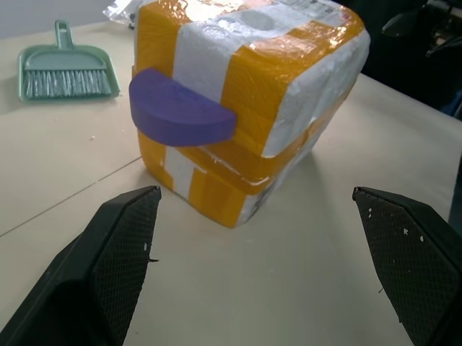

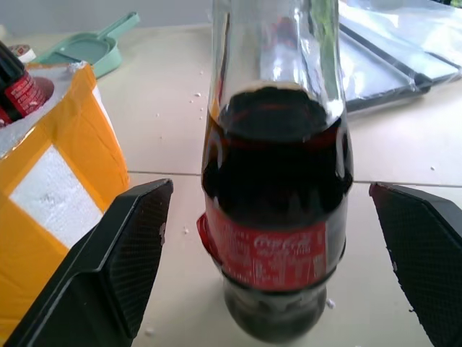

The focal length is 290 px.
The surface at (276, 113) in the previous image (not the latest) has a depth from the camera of 192 mm.
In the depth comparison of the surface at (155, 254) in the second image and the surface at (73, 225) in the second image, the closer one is the surface at (155, 254) in the second image.
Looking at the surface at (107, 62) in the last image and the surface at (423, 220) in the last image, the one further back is the surface at (107, 62) in the last image.
